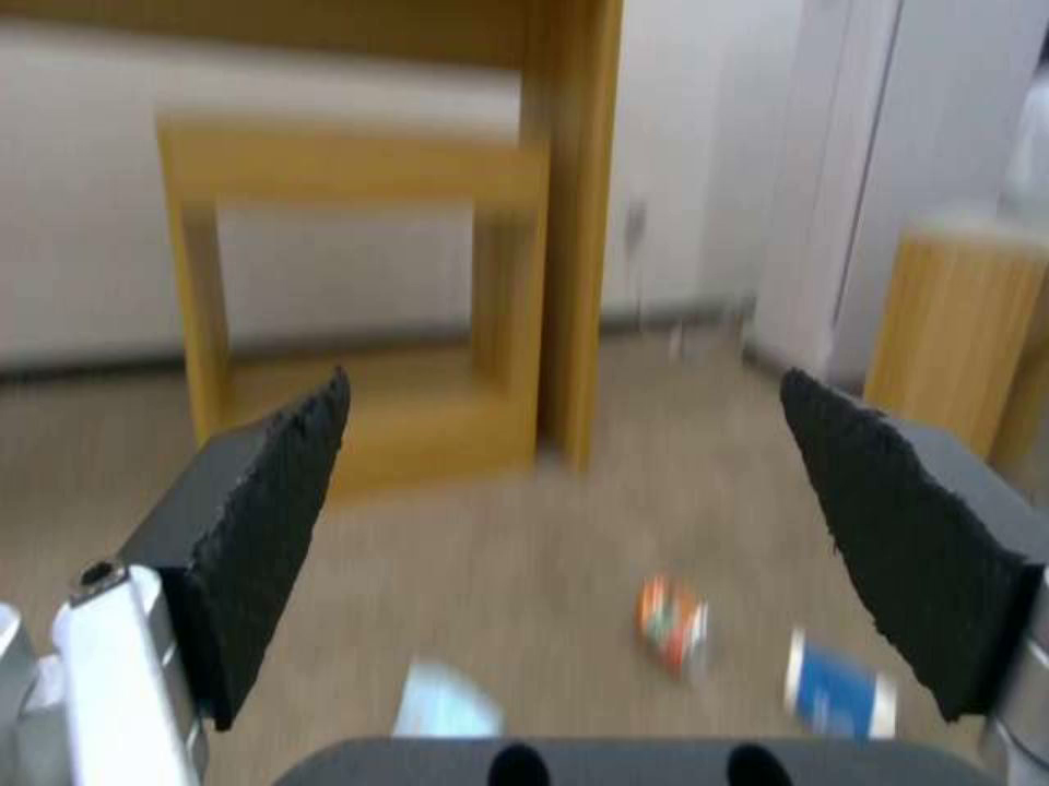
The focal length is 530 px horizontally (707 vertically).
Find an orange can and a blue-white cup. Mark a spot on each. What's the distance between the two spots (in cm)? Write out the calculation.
Orange can: at (672, 624), depth ~ 69.0 cm
Blue-white cup: at (836, 688), depth ~ 61.9 cm
Difference in the image plane ~ 18.1 cm
Depth difference = 69.0 - 61.9 = 7.1 cm
Straight-line distance = sqrt(difference in the image plane**2 + depth difference**2) = sqrt(18.1**2 + 7.1**2) = 19.4 cm
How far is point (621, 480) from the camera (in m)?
1.048
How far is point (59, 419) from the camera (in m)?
1.085
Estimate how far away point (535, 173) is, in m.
0.908
